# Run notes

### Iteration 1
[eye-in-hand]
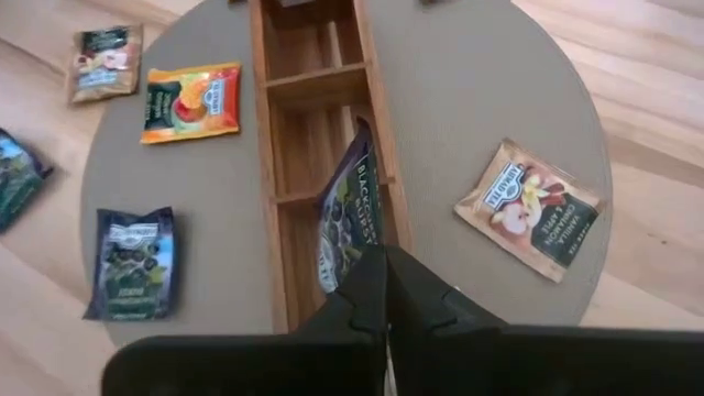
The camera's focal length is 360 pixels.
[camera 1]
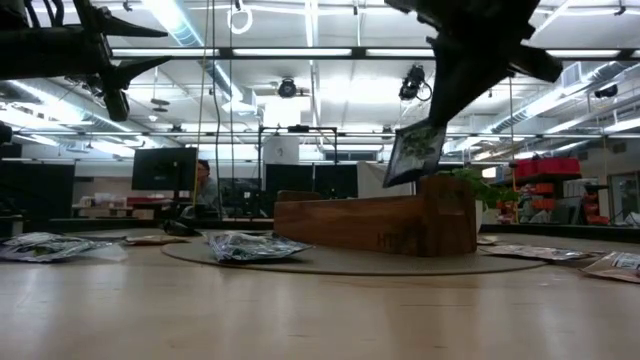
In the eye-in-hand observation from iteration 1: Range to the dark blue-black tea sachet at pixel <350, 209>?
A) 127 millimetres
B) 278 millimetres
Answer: A
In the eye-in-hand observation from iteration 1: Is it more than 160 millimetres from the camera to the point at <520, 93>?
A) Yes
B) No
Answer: A

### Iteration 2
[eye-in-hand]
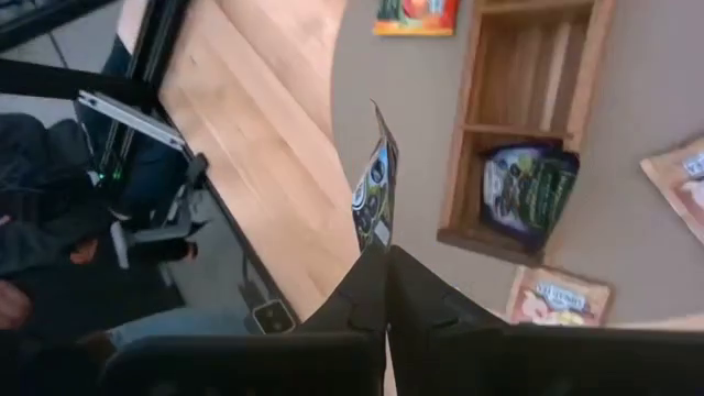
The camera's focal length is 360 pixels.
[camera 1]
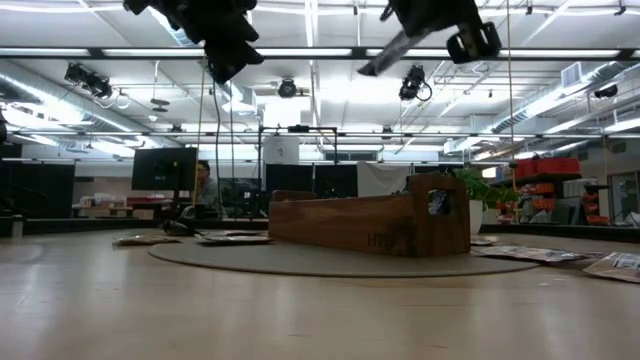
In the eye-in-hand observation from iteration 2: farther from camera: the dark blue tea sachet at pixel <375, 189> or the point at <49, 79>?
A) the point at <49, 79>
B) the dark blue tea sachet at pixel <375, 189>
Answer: A
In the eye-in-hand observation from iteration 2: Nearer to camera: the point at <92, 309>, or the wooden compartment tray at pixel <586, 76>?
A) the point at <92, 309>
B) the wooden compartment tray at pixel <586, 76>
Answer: B

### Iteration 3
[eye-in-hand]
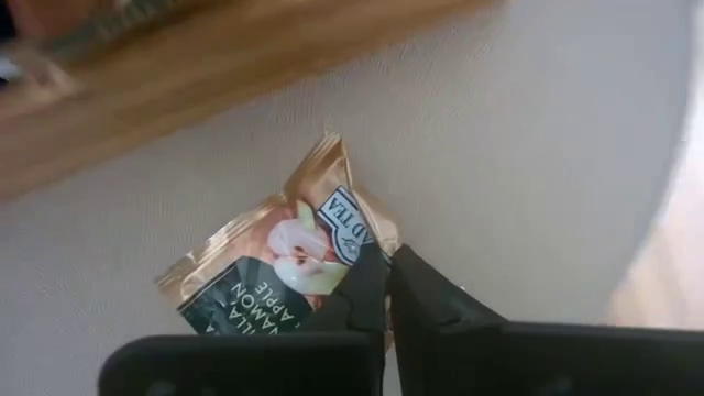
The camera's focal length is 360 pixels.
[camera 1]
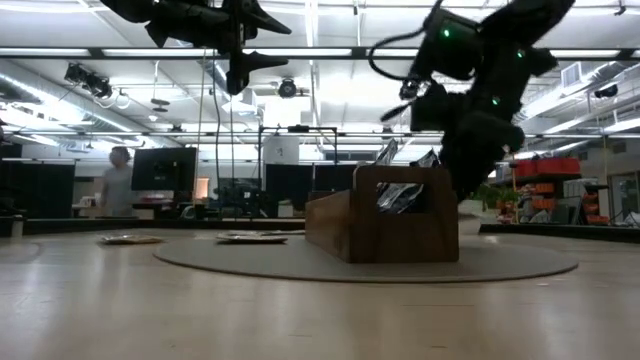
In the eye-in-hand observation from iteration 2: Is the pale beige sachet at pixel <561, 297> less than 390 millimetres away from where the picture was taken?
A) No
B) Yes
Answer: B
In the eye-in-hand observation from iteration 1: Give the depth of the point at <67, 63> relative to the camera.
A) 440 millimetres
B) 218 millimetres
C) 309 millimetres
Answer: C
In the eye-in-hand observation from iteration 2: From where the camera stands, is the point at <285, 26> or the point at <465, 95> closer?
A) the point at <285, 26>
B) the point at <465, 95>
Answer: B
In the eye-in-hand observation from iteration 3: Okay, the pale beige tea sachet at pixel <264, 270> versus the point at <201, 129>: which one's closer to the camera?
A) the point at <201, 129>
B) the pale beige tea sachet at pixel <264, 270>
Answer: B
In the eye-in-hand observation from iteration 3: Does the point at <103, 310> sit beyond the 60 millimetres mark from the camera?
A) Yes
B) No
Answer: A
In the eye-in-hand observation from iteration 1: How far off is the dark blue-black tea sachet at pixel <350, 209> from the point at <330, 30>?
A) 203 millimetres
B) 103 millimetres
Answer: A
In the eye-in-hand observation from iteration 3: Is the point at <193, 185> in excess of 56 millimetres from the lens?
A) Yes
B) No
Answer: A
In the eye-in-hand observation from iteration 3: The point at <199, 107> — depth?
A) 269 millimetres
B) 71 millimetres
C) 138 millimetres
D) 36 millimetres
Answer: C
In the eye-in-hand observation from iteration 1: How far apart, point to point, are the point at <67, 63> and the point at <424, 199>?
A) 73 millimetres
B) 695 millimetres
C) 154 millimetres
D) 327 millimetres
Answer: D
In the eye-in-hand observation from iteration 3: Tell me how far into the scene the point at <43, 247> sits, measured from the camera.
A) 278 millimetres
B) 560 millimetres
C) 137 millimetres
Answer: C
